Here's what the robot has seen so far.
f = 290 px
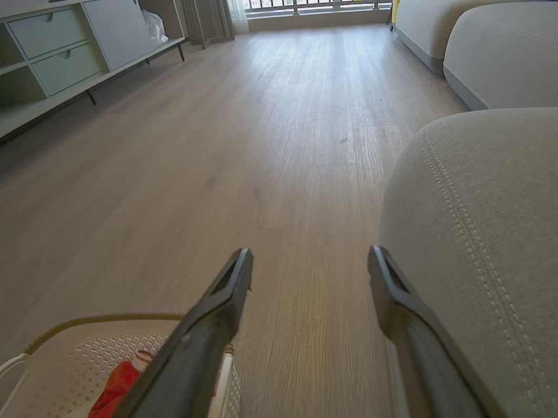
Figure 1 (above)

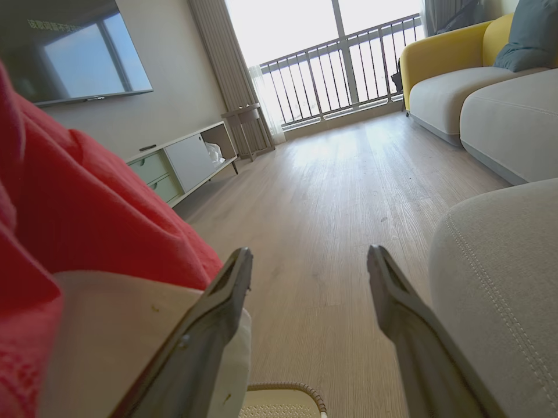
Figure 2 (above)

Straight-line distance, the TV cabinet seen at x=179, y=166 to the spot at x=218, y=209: 36.9 centimeters.
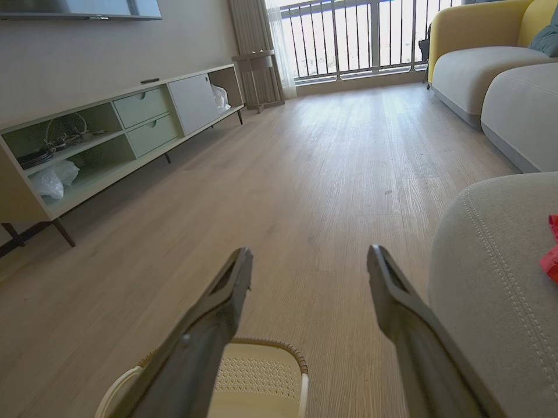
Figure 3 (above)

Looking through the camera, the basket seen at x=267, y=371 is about 46.4 centimeters away.
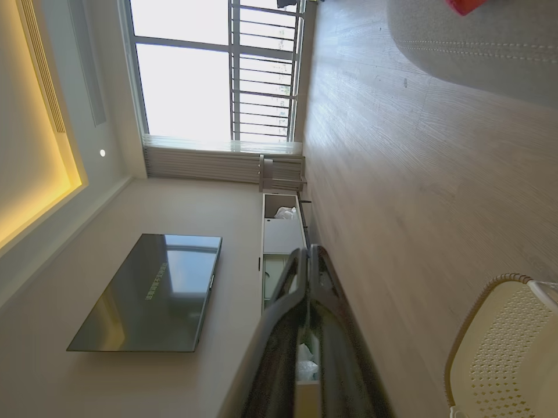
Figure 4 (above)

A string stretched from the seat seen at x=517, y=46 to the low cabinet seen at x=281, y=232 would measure 207.5 centimeters.
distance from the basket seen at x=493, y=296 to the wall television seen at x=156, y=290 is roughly 214.3 centimeters
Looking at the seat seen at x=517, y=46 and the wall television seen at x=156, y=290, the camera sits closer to the seat.
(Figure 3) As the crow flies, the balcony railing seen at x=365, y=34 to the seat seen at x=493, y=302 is 355.6 centimeters.
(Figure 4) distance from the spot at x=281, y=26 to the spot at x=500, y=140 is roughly 327.7 centimeters
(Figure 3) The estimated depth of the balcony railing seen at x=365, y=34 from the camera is 309.8 centimeters.
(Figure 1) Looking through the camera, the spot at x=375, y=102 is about 123.5 centimeters away.
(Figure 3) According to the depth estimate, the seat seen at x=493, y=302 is 28.7 centimeters from the camera.
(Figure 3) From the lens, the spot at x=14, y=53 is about 133.8 centimeters away.
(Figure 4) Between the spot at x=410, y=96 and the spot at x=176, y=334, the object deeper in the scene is the spot at x=176, y=334.
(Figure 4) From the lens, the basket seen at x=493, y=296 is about 38.4 centimeters away.
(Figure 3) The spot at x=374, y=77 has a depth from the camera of 308.3 centimeters.
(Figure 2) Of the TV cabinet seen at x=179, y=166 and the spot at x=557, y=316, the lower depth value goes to the spot at x=557, y=316.
